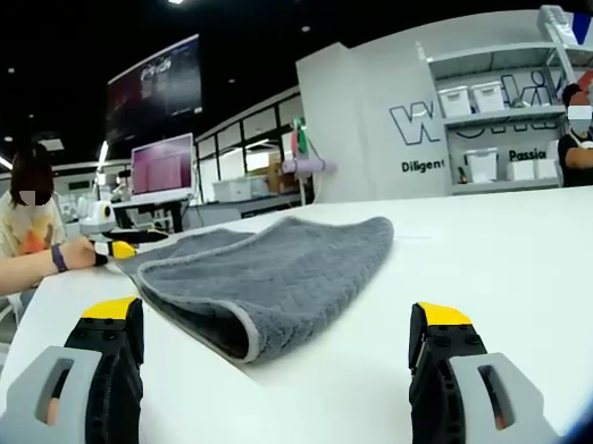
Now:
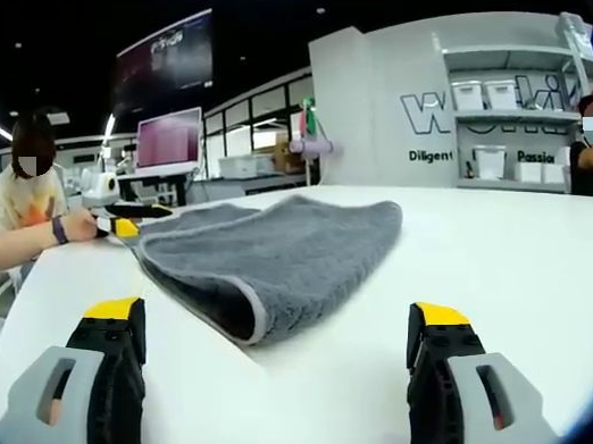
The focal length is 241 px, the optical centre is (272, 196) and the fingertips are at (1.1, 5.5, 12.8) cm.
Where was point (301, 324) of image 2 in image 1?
[294, 342]
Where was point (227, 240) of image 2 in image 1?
[223, 265]
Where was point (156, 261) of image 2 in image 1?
[154, 288]
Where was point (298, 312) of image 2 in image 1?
[289, 332]
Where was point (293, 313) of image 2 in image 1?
[285, 333]
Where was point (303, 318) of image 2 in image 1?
[295, 336]
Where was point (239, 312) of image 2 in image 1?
[234, 334]
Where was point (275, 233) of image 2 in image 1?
[269, 256]
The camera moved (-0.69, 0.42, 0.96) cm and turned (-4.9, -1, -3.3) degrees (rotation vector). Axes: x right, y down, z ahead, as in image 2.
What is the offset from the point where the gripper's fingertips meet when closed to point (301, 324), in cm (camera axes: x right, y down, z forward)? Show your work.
In image 1: (294, 342)
Lens distortion: too large to triangulate
Depth ≈ 14.3 cm
Right of the camera ≈ 2.0 cm
Down from the camera ≈ 8.5 cm
From the fingertips = (right, down, depth) - fingertips = (2.0, 8.5, 14.3) - (1.1, 5.5, 12.8) = (0.9, 3.0, 1.5) cm
Between the fingers? no
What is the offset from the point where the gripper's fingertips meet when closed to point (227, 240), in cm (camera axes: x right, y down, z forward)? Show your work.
In image 1: (223, 265)
Lens distortion: small
Without the rotation = (223, 265) rotated by (4.9, 1, 3.3) degrees = (225, 240)
Disparity in x = 225 - 227 = -2 px, too small to triangulate
Depth ≈ 30.3 cm
Right of the camera = (x - centre x) * depth / focal length = (227 - 272) * 30.3 / 241 = -5.7 cm
Down from the camera = (y - centre y) * depth / focal length = (240 - 196) * 30.3 / 241 = 5.5 cm
From the fingertips = (right, down, depth) - fingertips = (-5.7, 5.5, 30.3) - (1.1, 5.5, 12.8) = (-6.8, 0.0, 17.5) cm
Between the fingers? no
